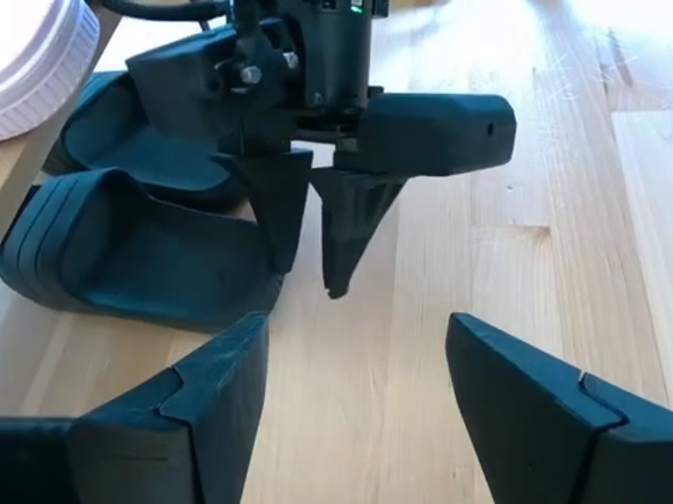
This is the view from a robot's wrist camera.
depth gap the spot at pixel (642,53) vs the spot at pixel (330,349): 3.4 in
Euclidean the spot at pixel (362,324)–the spot at pixel (523,247): 4.4 in
farther object (the spot at pixel (396,409) | the spot at pixel (523,247)): the spot at pixel (523,247)
depth at the spot at pixel (306,69): 7.9 in
